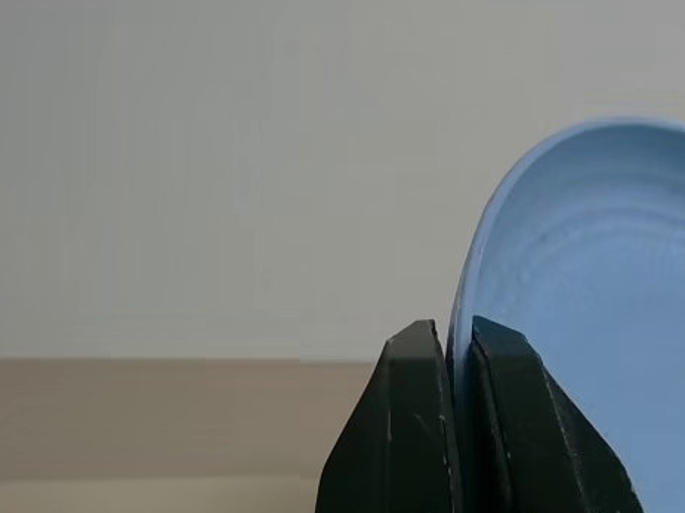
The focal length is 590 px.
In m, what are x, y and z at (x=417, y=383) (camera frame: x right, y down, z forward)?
(0.009, 0.016, 0.072)

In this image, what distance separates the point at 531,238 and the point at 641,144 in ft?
0.18

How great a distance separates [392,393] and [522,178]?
0.265ft

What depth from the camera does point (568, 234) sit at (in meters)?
0.15

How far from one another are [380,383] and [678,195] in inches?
5.69

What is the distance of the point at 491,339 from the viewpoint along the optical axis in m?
0.08

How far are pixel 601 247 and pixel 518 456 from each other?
106 millimetres

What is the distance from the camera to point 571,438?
0.07 meters

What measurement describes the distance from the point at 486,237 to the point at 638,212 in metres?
0.08

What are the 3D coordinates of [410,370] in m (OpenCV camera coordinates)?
(0.009, 0.015, 0.075)

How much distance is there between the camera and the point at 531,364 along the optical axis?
7.6 centimetres

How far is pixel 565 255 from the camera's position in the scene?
0.14m

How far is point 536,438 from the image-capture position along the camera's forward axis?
0.07 metres

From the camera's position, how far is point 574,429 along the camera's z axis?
0.217 ft

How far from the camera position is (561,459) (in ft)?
0.21

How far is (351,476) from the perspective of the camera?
0.06 meters

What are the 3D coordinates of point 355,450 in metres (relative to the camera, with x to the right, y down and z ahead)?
(0.002, 0.022, 0.066)
